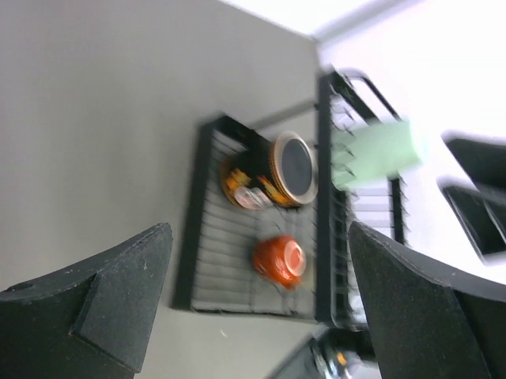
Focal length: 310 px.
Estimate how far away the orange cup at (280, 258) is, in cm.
52.1
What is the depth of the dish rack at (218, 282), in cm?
44.0
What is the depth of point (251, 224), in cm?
53.7
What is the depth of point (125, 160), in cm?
39.8
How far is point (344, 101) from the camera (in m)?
0.39
